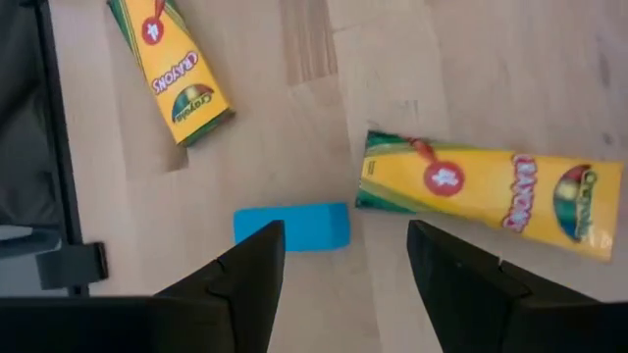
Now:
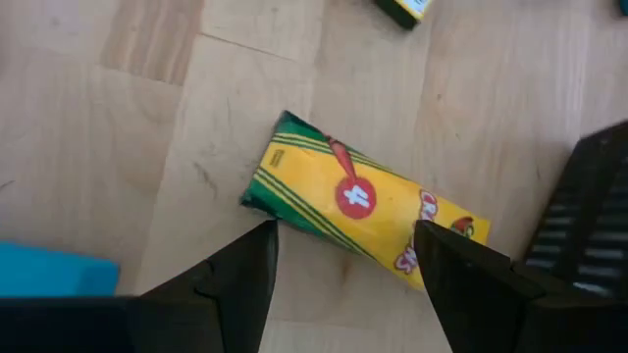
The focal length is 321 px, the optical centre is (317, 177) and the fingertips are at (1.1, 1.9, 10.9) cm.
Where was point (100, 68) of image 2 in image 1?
[289, 87]
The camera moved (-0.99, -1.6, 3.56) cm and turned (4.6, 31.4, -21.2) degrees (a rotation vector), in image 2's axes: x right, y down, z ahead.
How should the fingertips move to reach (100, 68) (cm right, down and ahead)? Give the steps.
In image 1: (289, 87)
Lens distortion: small, but the shift is too small to rely on once the turn is undone
Depth ≈ 11.0 cm
Right of the camera ≈ -7.6 cm
Down from the camera ≈ -3.8 cm
Offset = (right, down, depth) − fingertips = (-7.6, -3.8, 11.0) − (1.1, 1.9, 10.9) = (-8.7, -5.7, 0.1) cm
Between the fingers? no
